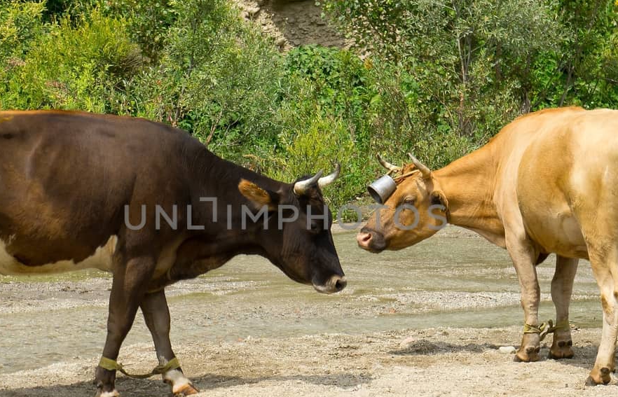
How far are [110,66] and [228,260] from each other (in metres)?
12.9

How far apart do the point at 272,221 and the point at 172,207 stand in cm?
79

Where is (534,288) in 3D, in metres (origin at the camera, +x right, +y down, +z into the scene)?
(1.69, 0.67, 8.94)

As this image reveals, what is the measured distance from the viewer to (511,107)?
63.9ft

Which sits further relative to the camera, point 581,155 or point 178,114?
point 178,114

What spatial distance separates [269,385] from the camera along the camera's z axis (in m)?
7.92

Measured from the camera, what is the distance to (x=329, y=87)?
22997 mm

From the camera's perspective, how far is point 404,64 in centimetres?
2038

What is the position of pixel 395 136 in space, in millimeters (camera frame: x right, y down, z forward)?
(1420, -1023, 19613)

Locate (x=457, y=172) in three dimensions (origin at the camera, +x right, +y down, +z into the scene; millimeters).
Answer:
(1203, -210, 9704)

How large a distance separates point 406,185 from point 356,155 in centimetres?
962

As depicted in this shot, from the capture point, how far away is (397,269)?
13602 mm

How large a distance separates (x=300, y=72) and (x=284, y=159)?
5.40 metres

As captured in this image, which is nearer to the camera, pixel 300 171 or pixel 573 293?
pixel 573 293

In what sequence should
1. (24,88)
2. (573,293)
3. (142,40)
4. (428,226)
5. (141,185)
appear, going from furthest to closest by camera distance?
(142,40)
(24,88)
(573,293)
(428,226)
(141,185)

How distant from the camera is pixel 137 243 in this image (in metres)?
7.55

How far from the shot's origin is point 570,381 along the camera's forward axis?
8.00m

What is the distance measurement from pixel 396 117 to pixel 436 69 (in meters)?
1.03

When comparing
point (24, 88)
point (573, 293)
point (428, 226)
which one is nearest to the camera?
point (428, 226)

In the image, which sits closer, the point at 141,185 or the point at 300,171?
the point at 141,185

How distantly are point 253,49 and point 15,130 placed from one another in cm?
1376

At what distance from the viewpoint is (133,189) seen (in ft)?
24.9

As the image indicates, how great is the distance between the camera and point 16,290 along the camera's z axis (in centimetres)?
1185
